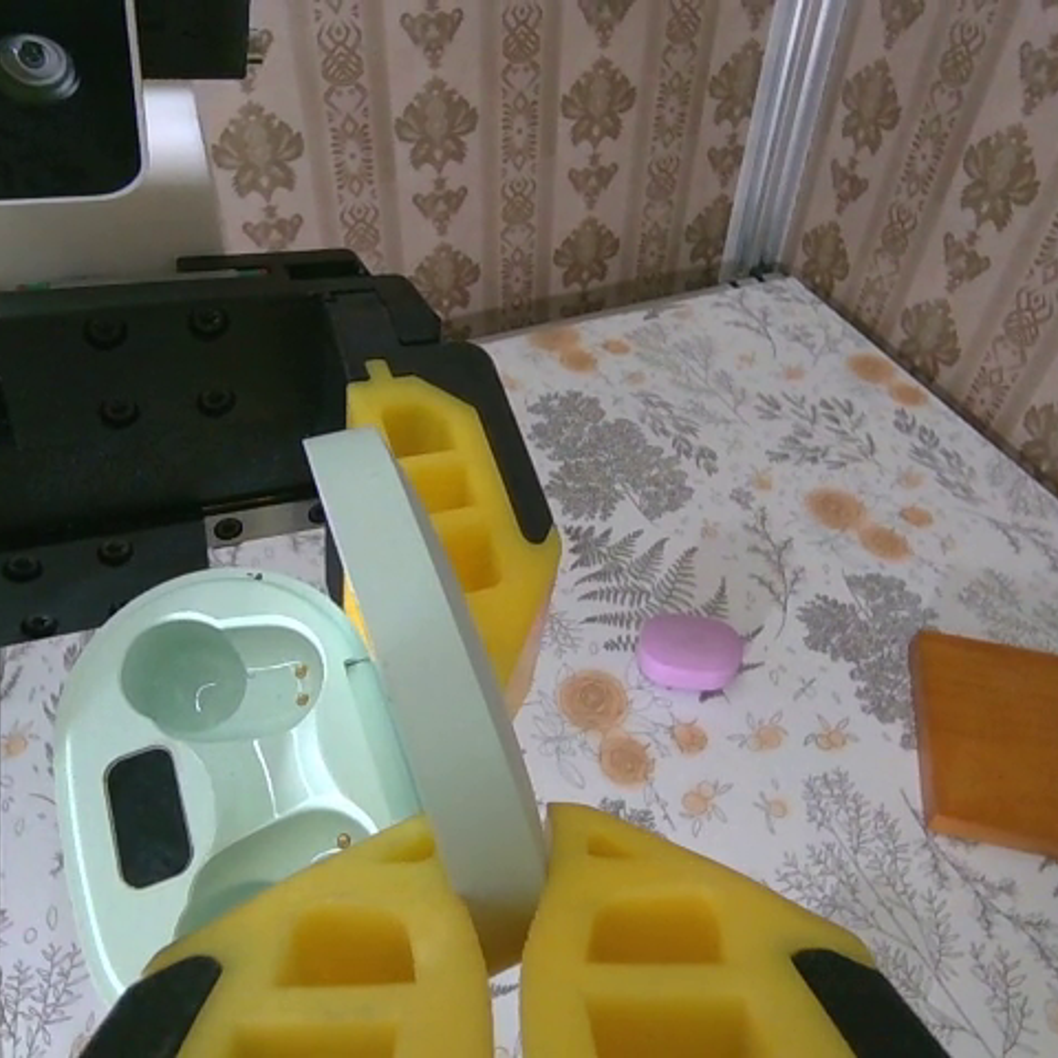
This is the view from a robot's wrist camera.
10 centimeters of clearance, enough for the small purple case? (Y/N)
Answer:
Y.
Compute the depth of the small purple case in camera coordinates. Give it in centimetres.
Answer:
Approx. 48.7 centimeters.
